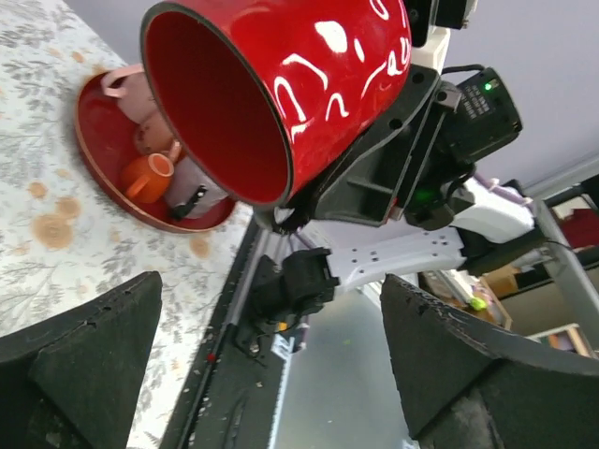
Which lies at the greater depth: the spot at pixel 446,153 or the spot at pixel 356,295? -> the spot at pixel 356,295
Quick one: depth of the spot at pixel 425,244? -> 59.9 cm
Let me know the depth of the spot at pixel 8,256. -> 40.1 cm
How much further from the lens than the spot at pixel 488,90 is the spot at pixel 584,327? -> 57.9 cm
Tell me the distance from the viewpoint to the spot at pixel 142,107. -> 62.2 cm
Tell me the distance between the spot at pixel 8,256 and the spot at pixel 142,107. -> 31.7 cm
what is distance between the spot at pixel 425,244 and the spot at pixel 356,295 -> 37.3 cm
